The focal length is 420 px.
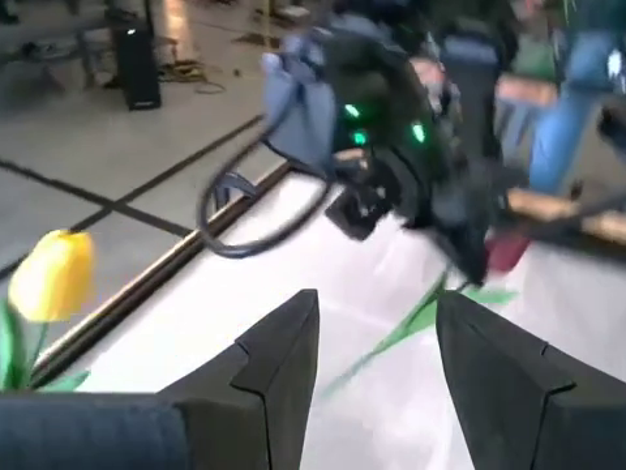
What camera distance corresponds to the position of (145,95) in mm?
3279

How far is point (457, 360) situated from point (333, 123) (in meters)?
0.19

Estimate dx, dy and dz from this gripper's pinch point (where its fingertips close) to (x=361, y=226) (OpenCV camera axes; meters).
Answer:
(0.017, -0.026, 0.193)

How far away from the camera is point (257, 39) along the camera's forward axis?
16.154 feet

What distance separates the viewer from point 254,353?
0.07 metres

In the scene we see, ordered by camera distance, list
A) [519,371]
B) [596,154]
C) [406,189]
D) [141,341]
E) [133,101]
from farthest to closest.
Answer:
[133,101] > [596,154] > [141,341] > [406,189] > [519,371]

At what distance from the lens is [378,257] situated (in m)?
0.69

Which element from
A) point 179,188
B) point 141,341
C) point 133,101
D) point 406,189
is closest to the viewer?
point 406,189

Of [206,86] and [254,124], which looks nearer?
[254,124]

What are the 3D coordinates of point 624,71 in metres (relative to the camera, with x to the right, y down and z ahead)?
(1.086, -0.572, 1.388)

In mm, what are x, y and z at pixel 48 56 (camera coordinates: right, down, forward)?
(-1991, -1348, 3340)

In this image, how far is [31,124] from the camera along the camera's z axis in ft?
9.72

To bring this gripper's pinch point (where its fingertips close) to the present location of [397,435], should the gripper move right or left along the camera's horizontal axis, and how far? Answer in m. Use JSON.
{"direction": "right", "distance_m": 0.074}

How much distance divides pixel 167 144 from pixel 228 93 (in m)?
1.02

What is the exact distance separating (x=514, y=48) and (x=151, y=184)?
7.560 ft

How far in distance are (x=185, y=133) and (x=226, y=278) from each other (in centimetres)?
259.4

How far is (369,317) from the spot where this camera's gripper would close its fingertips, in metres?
0.49

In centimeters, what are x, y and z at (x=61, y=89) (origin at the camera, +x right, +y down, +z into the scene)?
(-197.7, -115.0, 348.1)

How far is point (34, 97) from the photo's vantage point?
3332 mm

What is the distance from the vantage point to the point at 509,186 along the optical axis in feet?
0.85

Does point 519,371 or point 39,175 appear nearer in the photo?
point 519,371

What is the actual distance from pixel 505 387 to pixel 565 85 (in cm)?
193.7

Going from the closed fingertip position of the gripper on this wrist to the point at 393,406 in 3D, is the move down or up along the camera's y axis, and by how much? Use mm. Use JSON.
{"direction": "down", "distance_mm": 178}

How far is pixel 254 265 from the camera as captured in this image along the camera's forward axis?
0.67 m

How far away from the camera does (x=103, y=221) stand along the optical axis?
2166mm

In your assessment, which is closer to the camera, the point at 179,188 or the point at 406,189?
the point at 406,189

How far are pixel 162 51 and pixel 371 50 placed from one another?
447.5 centimetres
